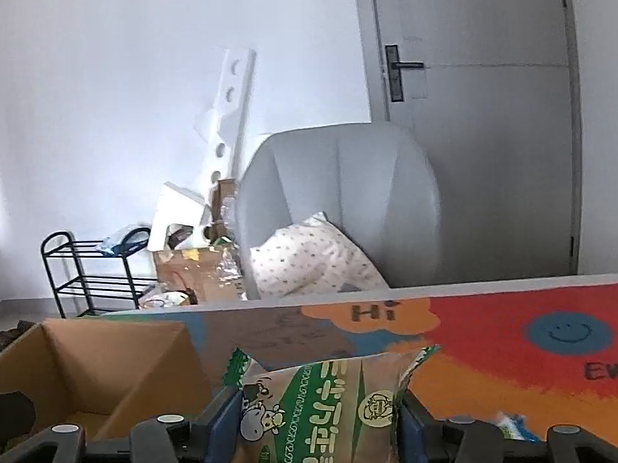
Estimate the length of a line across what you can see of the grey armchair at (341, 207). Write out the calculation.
Real size ≈ 45.2 cm
Opposite edges: (236, 215), (439, 200)
Size in pixels = sqrt((439 - 236)^2 + (215 - 200)^2) = 204 px
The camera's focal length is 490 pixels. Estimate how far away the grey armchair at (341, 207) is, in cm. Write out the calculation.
Distance from the camera = focal length * real size / size in pixels = 490 * 45.2 / 204 = 108.6 cm
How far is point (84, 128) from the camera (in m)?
2.059
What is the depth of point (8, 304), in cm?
252.8
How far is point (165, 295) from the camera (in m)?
1.918
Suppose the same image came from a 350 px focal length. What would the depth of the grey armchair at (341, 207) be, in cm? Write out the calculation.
Distance from the camera = focal length * real size / size in pixels = 350 * 45.2 / 204 = 77.5 cm
